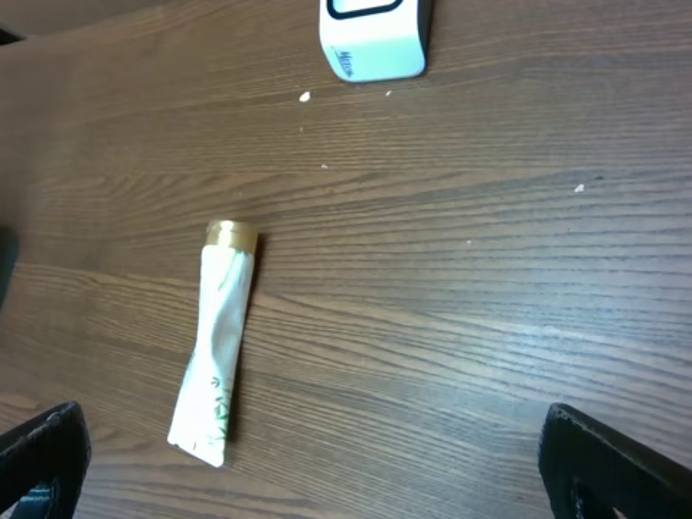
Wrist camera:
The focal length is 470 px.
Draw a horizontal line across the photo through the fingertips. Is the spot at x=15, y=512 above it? No.
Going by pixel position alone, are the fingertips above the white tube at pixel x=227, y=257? No.
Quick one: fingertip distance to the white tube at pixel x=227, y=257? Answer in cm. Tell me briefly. That's about 33.6 centimetres.
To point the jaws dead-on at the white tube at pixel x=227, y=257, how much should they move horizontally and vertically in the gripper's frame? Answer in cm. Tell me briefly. Go 7.8 centimetres to the left and 10.3 centimetres down.
